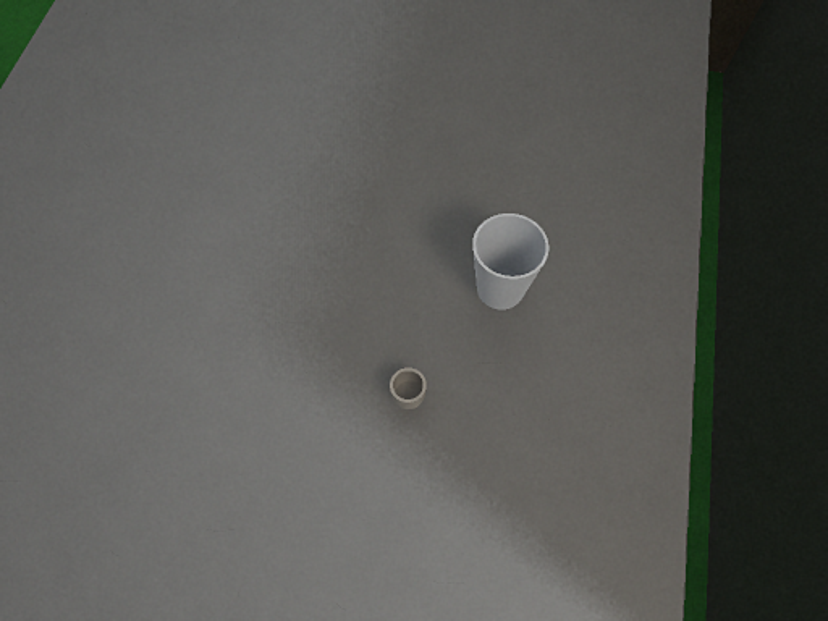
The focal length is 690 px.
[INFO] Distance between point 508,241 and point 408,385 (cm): 19 cm
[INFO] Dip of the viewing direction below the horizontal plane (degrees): 65 degrees
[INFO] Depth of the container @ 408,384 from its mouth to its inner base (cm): 3 cm
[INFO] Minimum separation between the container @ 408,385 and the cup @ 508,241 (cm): 12 cm
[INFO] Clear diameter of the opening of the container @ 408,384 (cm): 3 cm
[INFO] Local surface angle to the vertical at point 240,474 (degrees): 90 degrees
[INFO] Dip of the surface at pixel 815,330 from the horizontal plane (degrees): 90 degrees
